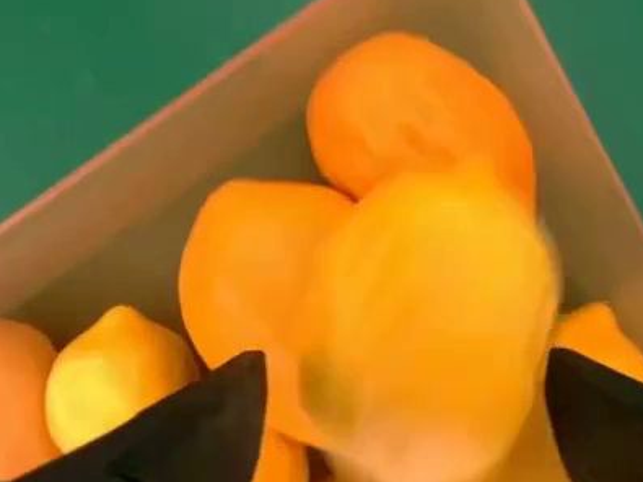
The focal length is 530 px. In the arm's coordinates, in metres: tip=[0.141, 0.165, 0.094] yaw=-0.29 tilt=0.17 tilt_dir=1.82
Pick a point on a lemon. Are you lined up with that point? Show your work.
Lemon: pixel (428, 339)
Spot straight below the gripper: (413, 364)
Error right in the image ≈ 0.004 m
Error up in the image ≈ 0.005 m
Image right, in the arm's axes = (cos(yaw), sin(yaw)) = (cos(-0.29), sin(-0.29)) = (0.958, -0.286)
Image up, in the arm's axes = (-sin(yaw), cos(yaw)) = (0.286, 0.958)
Move = error right × image right + error up × image up = 0.004 × (0.958, -0.286) + 0.005 × (0.286, 0.958) = (0.005, 0.004) m
New position = tip + move = (0.141, 0.165) + (0.005, 0.004) = (0.146, 0.169) m
Length of the move = √(0.005² + 0.004²) = 0.006 m
Lined up (within 0.02 m)? 0.006 < 0.02, so yes
